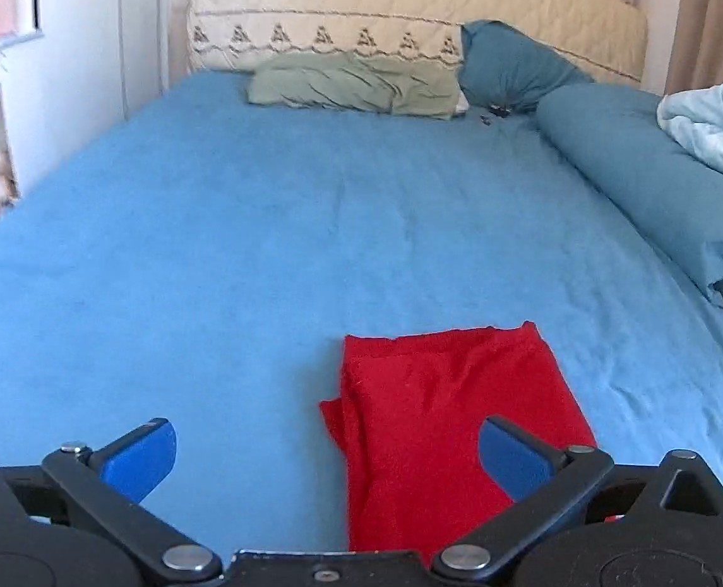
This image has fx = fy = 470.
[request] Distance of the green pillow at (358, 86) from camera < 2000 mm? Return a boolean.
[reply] True
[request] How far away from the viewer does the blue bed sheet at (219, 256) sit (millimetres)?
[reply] Roughly 579 mm
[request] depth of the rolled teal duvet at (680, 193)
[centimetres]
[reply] Roughly 67 cm
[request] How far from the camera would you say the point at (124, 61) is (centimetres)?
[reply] Roughly 134 cm
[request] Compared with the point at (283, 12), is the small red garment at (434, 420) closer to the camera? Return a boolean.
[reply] True
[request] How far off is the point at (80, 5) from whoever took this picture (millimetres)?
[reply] Roughly 969 mm
